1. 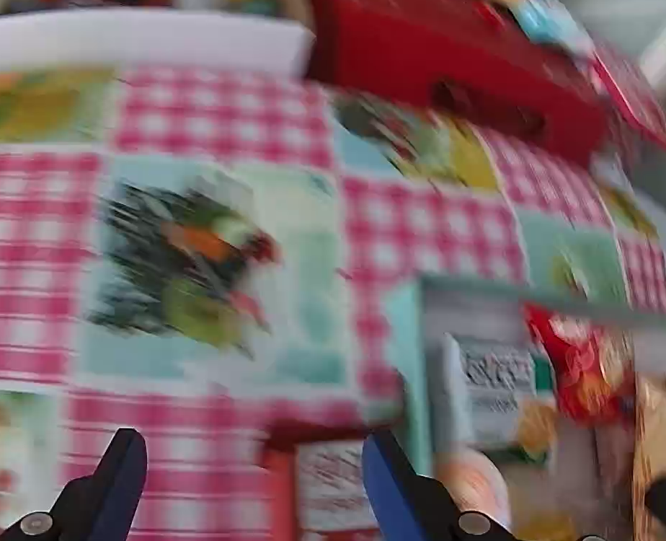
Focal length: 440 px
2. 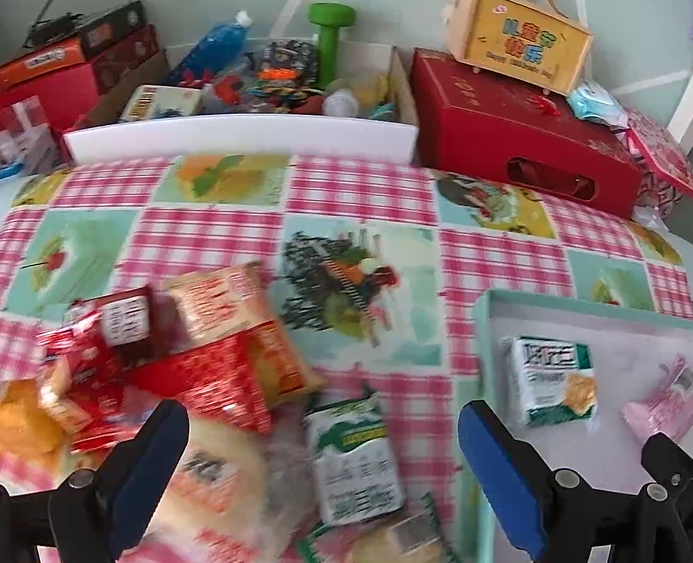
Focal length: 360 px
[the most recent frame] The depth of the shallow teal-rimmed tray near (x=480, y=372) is 21.7 cm.
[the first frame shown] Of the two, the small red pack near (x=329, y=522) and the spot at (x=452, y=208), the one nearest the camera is the small red pack near (x=329, y=522).
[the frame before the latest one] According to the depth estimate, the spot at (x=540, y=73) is 38.5 cm from the camera.
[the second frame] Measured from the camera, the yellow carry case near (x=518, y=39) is 40.3 cm away.
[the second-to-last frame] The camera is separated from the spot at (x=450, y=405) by 18.1 cm.
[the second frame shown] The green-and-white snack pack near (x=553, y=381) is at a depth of 19.5 cm.
